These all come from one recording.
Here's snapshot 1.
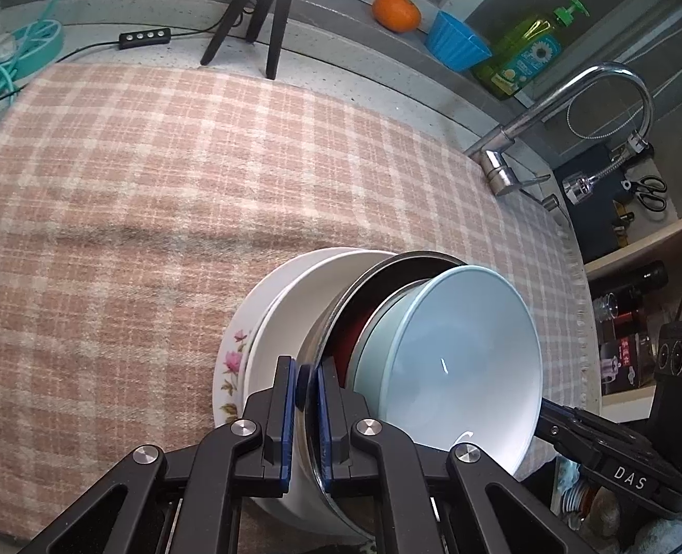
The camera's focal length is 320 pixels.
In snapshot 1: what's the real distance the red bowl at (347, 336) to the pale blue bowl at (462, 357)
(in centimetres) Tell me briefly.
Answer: Around 6.1 centimetres, point to point.
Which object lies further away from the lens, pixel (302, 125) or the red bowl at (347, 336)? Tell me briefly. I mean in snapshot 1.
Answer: Pixel (302, 125).
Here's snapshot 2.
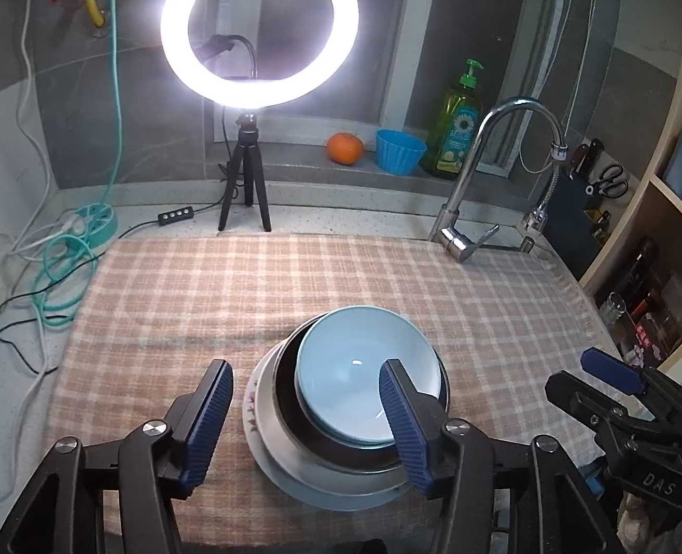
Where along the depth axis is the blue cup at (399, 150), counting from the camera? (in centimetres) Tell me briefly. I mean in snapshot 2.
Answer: 59.2 centimetres from the camera.
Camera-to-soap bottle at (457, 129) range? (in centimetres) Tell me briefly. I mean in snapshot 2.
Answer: Roughly 59.4 centimetres from the viewpoint.
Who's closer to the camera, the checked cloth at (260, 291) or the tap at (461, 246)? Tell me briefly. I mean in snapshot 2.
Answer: The checked cloth is the nearer one.
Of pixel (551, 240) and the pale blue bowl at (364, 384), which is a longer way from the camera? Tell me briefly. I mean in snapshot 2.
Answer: Pixel (551, 240) lies farther out.
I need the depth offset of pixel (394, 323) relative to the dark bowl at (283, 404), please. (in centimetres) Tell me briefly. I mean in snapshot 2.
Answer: It's 4.5 centimetres farther away.
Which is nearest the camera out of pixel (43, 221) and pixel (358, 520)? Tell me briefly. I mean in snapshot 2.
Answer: pixel (358, 520)
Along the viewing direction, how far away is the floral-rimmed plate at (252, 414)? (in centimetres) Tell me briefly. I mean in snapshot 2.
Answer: Depth: 27.2 centimetres.
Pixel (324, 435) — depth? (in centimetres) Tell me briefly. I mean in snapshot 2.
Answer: Roughly 19.8 centimetres from the viewpoint.
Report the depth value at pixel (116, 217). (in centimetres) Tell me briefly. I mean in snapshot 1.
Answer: Depth: 17.6 centimetres.
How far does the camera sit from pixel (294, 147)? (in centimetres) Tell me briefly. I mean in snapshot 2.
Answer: Pixel (294, 147) sits about 65.3 centimetres away.
